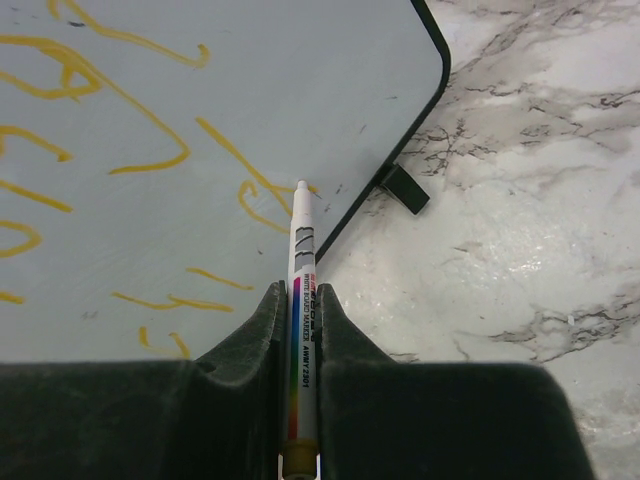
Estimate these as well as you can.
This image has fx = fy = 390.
does pixel x=322, y=177 sit closer to the lens than pixel x=194, y=176 does -> no
Find the distance between pixel x=597, y=56 and the camera. Report lengths in inches. Just the number. -> 8.1
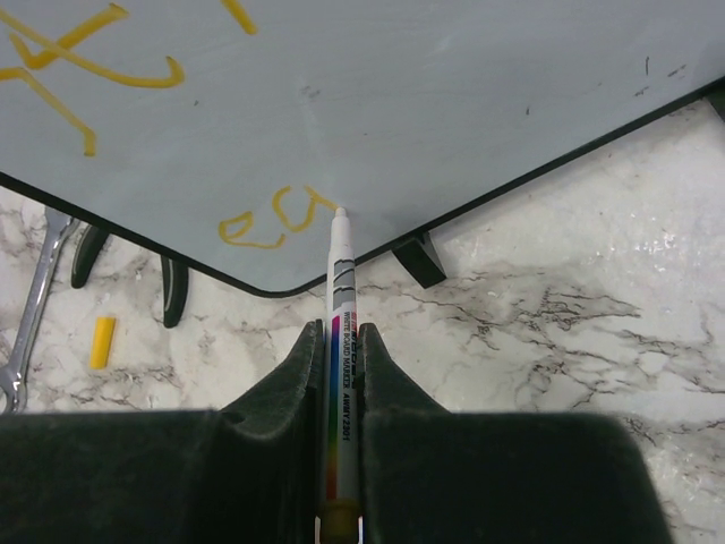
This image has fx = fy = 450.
does pixel x=290, y=298 sit closer to the lens than pixel x=494, y=136 does -> no
Find the distance between pixel x=291, y=516 and the camera. Report lengths in inches. Just the number. -> 2.7
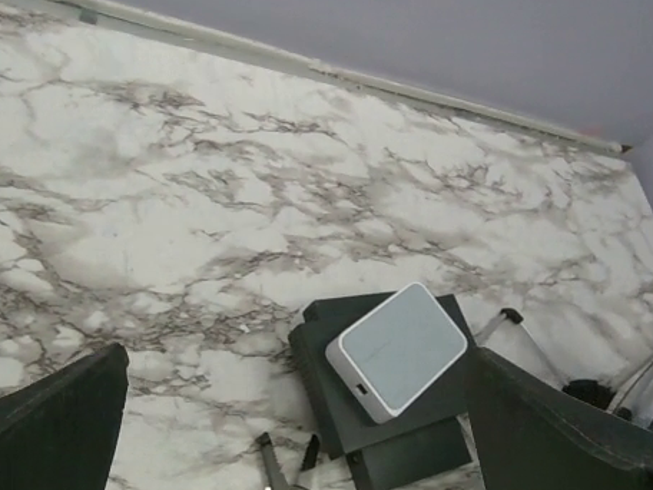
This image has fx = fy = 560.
does pixel x=6, y=399 sit closer to the lens than pixel x=580, y=374 does -> yes
Find the distance between pixel x=310, y=318 and the camera. Report lengths in inches. Just the number. -> 18.1
